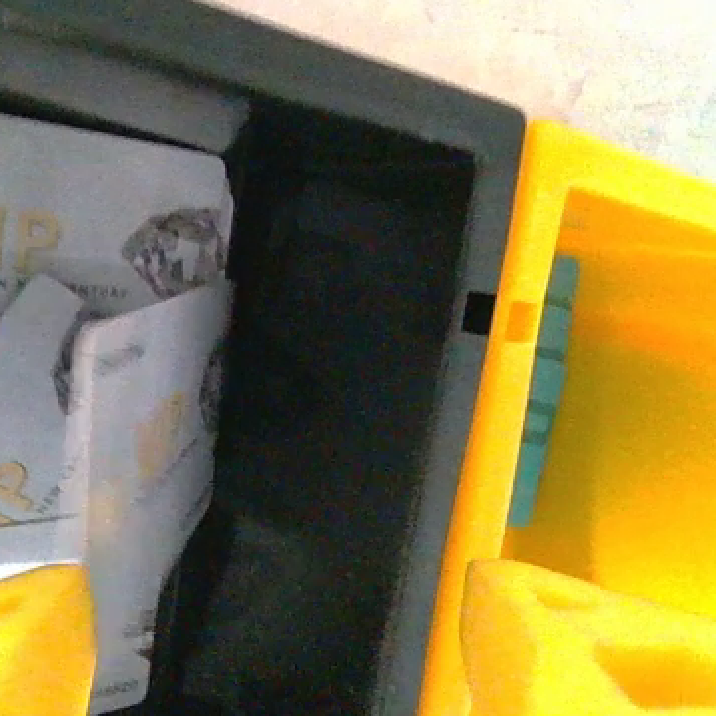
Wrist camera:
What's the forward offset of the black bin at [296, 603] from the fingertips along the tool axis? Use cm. 4.6 cm.
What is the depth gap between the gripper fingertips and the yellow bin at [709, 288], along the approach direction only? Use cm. 12.5 cm.
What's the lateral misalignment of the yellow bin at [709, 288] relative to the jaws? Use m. Right by 0.119 m.
